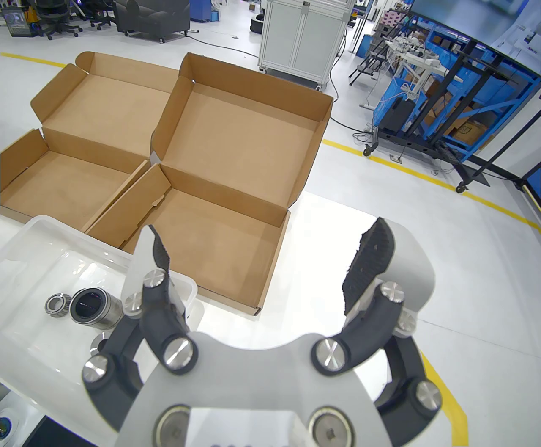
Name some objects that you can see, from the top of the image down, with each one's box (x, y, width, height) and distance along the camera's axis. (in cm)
white metal cabinet: [258, 0, 97, 89], 191.9 cm
black office chair: [85, 0, 32, 30], 240.1 cm
black armchair: [115, 0, 75, 43], 216.4 cm
brown cardboard box: [31, 52, 147, 119], 48.4 cm
open cardboard box: [0, 52, 178, 180], 47.3 cm
brown cardboard box: [88, 53, 244, 261], 43.9 cm
brown cardboard box: [451, 121, 36, 24], 260.5 cm
metal cylinder: [70, 287, 53, 43], 28.5 cm
metal cylinder: [44, 293, 28, 24], 31.4 cm

